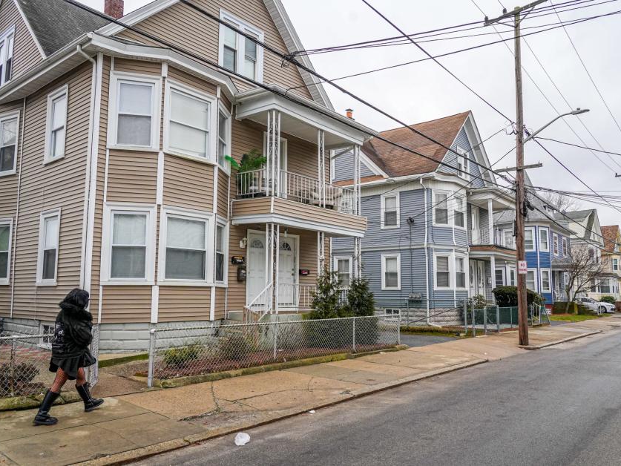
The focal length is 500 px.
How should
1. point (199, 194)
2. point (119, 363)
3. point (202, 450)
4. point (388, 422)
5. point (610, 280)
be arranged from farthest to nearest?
point (610, 280) > point (199, 194) > point (119, 363) > point (388, 422) > point (202, 450)

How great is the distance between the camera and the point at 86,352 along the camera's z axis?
675 centimetres

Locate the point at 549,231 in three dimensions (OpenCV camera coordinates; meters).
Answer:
(18.31, -0.14, 37.86)

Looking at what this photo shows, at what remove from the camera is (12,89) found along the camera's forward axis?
14.0 meters

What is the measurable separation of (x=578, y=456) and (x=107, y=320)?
9.50 metres

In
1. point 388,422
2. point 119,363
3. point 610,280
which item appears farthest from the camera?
point 610,280

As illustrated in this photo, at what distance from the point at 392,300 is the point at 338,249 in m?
4.24

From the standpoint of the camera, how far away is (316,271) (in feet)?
56.2

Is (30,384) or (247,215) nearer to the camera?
(30,384)

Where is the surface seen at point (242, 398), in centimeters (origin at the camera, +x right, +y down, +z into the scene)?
(-106, 260, 792)

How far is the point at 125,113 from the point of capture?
12.0 meters

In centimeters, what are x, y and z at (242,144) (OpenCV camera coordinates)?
(-202, -264, 1498)

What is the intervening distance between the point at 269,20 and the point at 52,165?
27.5ft

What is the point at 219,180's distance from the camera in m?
13.5

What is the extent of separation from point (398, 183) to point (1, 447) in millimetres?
21196

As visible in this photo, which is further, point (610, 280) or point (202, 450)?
point (610, 280)

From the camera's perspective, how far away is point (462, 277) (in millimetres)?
24623

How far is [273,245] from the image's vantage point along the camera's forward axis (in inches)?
547

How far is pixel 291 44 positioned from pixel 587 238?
137 feet

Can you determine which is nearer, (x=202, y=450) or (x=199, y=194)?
(x=202, y=450)

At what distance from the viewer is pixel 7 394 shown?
7.03 metres

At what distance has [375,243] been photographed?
83.8 feet

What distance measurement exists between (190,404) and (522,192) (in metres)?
13.6
